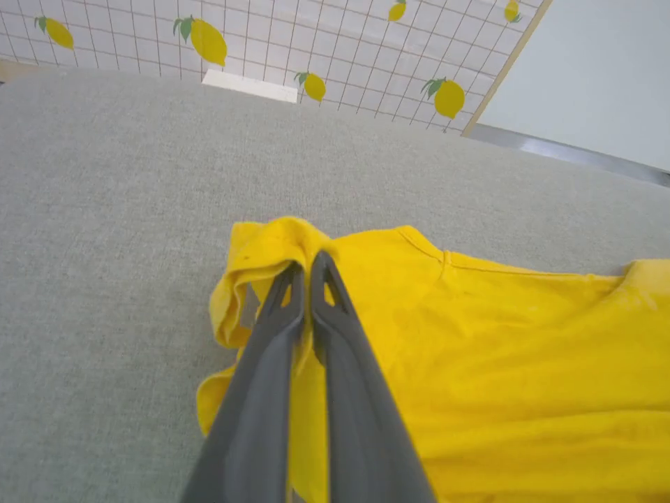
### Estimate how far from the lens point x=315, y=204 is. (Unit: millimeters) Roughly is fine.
roughly 245mm

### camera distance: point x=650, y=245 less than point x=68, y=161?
no

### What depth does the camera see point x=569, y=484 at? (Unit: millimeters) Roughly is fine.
roughly 166mm

